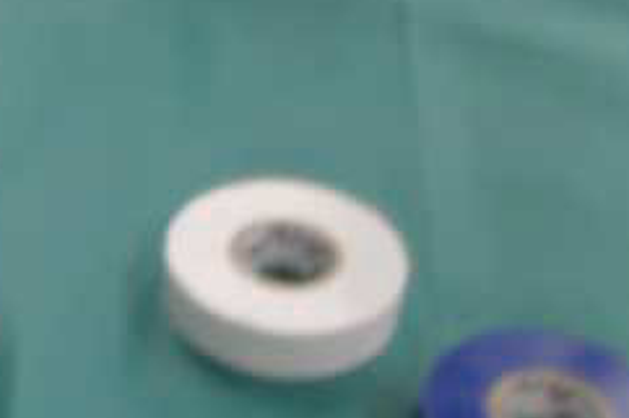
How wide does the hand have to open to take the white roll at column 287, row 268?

7.5 centimetres

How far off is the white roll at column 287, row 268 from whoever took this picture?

52.7 centimetres

